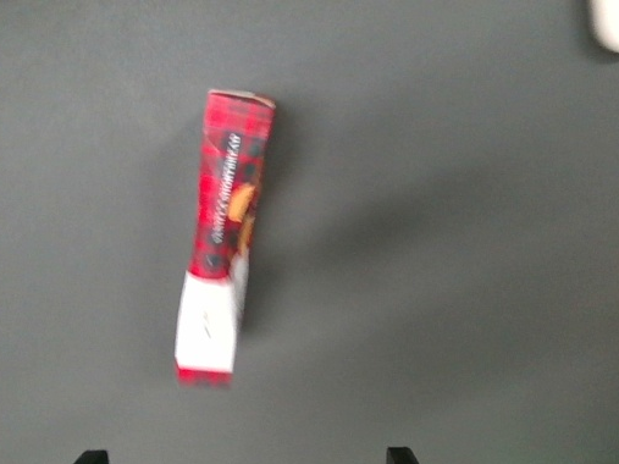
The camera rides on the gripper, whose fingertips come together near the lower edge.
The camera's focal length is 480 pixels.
Left or right of the claw is the red cookie box at pixel (225, 275)? -> Going by the photo, left.
Up or down in the image to point at the red cookie box at pixel (225, 275)? -> Up, as the camera sees it.
Forward gap along the gripper's axis between gripper tips and the red cookie box at pixel (225, 275)? -> About 0.216 metres, forward only.
